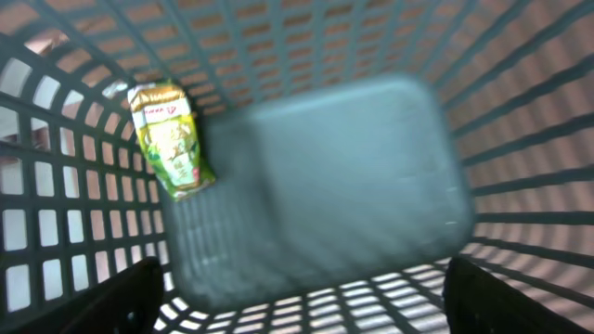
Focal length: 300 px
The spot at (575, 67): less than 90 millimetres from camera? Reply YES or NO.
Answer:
NO
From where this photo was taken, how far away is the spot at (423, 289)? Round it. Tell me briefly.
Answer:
The depth of the spot at (423, 289) is 28 centimetres.
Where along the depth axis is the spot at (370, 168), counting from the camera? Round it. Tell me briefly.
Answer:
Seen from the camera, the spot at (370, 168) lies at a depth of 37 centimetres.
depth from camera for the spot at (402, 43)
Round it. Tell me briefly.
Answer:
The spot at (402, 43) sits 32 centimetres from the camera.
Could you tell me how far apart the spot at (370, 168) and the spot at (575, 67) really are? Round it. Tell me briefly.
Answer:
Between the spot at (370, 168) and the spot at (575, 67), the distance is 20 centimetres.
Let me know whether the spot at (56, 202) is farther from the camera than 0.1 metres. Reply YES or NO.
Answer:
YES
